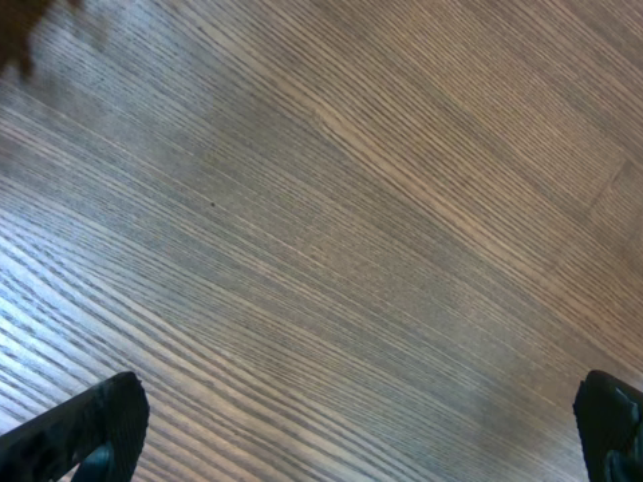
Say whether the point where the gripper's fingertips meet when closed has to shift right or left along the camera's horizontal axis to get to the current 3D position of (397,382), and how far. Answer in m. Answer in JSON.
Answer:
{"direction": "right", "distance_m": 0.034}

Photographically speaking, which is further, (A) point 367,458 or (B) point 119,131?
(A) point 367,458

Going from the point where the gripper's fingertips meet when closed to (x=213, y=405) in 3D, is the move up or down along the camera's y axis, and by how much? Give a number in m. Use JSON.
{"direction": "down", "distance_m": 0.052}

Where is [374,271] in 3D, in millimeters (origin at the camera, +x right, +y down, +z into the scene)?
(29, 16, 235)

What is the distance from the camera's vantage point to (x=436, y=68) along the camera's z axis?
0.23 meters

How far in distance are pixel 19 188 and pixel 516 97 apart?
0.25 meters

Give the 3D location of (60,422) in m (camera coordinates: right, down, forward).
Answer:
(-0.042, 0.030, 0.075)

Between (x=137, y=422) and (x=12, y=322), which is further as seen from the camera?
(x=12, y=322)

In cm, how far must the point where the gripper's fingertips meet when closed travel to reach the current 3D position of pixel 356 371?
15.1

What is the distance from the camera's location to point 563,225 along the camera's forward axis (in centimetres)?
24.5

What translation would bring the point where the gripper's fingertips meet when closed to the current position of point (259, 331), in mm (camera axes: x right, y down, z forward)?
(-41, 13, 137)

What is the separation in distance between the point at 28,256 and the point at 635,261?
13.20 inches

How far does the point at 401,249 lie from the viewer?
0.772ft

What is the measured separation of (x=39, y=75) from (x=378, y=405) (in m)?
0.23

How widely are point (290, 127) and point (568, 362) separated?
0.22 meters

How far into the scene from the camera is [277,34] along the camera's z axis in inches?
8.53

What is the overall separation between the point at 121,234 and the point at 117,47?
0.09 metres

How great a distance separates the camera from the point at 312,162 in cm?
22.5

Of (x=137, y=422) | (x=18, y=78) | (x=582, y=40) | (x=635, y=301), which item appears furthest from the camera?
(x=635, y=301)

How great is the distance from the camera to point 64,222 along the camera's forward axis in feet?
0.71

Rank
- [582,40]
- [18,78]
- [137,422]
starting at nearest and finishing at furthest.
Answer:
[137,422] → [18,78] → [582,40]

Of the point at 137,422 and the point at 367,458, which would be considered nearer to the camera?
the point at 137,422

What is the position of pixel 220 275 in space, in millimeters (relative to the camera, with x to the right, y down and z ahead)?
(-50, 17, 226)

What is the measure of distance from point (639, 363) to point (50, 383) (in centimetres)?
34.0

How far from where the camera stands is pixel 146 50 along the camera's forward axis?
0.693 ft

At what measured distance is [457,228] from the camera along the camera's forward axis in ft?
0.78

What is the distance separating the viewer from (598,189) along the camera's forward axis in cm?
24.5
